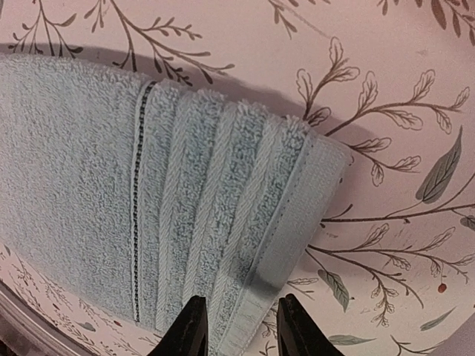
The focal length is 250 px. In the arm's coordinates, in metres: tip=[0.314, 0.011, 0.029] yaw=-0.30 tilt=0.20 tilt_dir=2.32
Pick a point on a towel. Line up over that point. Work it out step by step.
Towel: at (152, 194)
Going straight down, the gripper lands at: (247, 282)
Gap right in the image: about -0.038 m
Gap up in the image: about 0.042 m
Image right, in the arm's axes = (cos(yaw), sin(yaw)) = (cos(-0.30), sin(-0.30)) = (0.955, -0.296)
Image up, in the arm's axes = (-sin(yaw), cos(yaw)) = (0.296, 0.955)
Move = gap right * image right + gap up * image up = -0.038 * (0.955, -0.296) + 0.042 * (0.296, 0.955) = (-0.024, 0.051) m
Target = tip + move = (0.314, 0.011) + (-0.024, 0.051) = (0.290, 0.062) m
Distance to move = sqrt((-0.024)^2 + 0.051^2) = 0.056 m
Lined up to begin with (within 0.02 m)? 0.056 >= 0.02, so no
